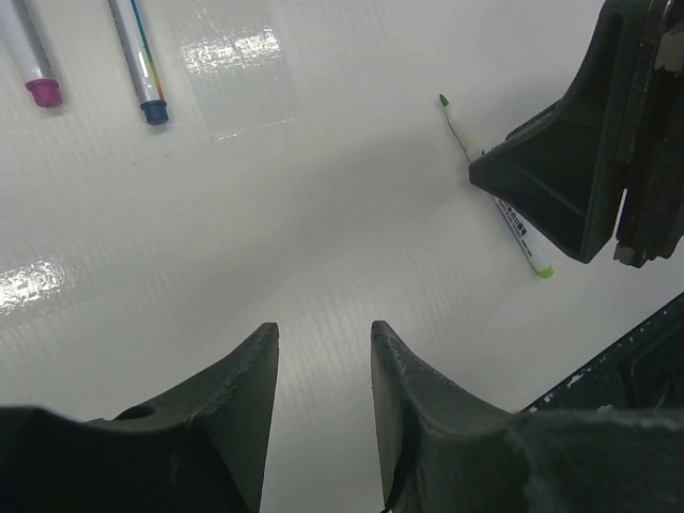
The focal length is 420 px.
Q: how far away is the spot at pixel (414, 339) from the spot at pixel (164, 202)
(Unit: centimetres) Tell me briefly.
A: Straight line: 14.7 cm.
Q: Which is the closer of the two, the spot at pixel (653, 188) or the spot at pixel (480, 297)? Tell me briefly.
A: The spot at pixel (653, 188).
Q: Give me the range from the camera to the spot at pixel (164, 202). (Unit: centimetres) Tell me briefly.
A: The depth is 18.0 cm.
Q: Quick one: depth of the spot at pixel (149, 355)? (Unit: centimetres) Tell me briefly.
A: 17.8 cm, roughly.
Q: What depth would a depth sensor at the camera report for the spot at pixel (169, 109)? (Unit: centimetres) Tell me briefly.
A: I'd say 18.0 cm.
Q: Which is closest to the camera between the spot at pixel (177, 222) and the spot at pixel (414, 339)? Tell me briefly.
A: The nearer one is the spot at pixel (177, 222).
